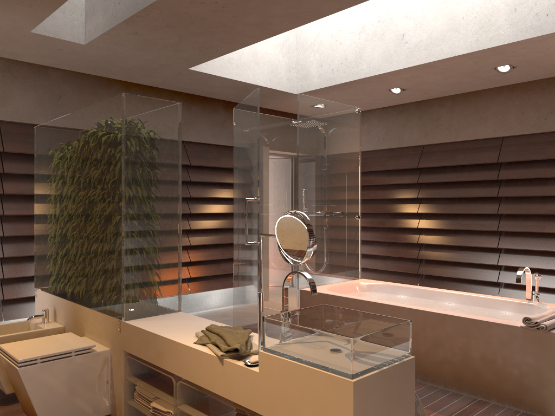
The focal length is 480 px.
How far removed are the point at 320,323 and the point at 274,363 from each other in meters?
0.33

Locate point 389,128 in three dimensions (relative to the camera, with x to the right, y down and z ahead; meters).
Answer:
(1.50, -1.06, 6.39)

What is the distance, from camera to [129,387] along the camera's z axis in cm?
253

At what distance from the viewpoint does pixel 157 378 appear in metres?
2.51

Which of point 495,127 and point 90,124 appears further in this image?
point 495,127

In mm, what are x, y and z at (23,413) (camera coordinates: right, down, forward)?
(-1486, 1201, 2807)

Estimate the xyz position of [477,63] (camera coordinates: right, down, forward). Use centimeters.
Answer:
(179, -130, 430)

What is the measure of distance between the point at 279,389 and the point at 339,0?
2372 millimetres

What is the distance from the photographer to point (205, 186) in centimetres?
587

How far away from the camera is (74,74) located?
480 centimetres

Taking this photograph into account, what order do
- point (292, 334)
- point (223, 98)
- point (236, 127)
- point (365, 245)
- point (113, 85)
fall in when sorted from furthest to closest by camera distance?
1. point (365, 245)
2. point (223, 98)
3. point (113, 85)
4. point (236, 127)
5. point (292, 334)

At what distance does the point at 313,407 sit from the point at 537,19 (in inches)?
136

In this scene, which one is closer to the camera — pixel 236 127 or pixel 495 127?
pixel 236 127

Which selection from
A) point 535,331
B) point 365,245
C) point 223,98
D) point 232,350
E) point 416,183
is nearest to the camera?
point 232,350

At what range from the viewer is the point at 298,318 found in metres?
1.86

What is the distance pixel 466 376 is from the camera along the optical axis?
3086 millimetres

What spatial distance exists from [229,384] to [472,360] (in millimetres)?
1881

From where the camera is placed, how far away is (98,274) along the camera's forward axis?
275 centimetres

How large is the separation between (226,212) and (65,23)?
292cm

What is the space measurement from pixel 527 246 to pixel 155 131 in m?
4.21

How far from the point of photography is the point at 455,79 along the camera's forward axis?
191 inches

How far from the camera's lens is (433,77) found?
4779mm
